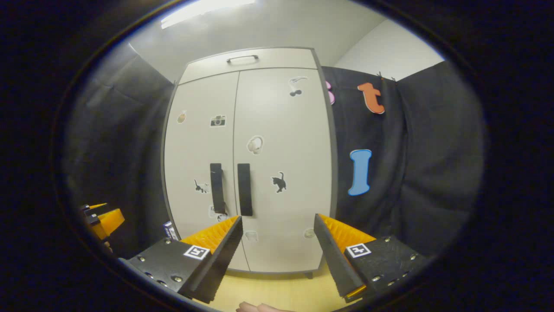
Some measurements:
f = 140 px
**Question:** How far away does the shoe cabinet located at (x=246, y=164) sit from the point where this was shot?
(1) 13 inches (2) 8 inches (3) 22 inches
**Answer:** (1) 13 inches

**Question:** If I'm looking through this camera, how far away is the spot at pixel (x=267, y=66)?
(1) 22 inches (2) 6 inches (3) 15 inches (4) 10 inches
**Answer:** (3) 15 inches

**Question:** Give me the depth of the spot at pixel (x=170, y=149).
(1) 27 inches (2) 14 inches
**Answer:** (2) 14 inches

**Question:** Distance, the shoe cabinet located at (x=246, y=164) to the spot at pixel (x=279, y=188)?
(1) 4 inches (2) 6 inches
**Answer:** (1) 4 inches

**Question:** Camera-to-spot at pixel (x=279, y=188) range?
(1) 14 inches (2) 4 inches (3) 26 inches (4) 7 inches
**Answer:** (1) 14 inches

